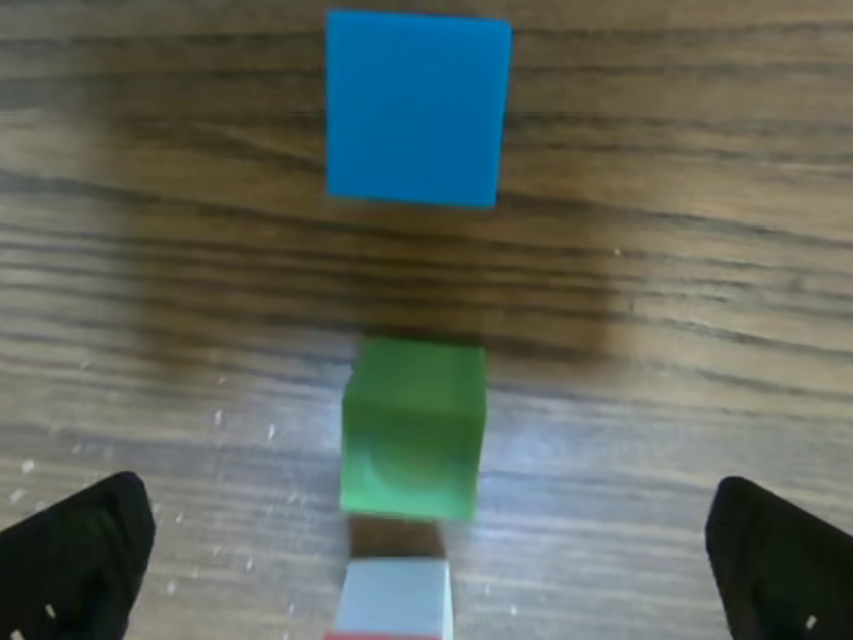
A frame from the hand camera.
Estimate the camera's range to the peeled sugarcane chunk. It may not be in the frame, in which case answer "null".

null

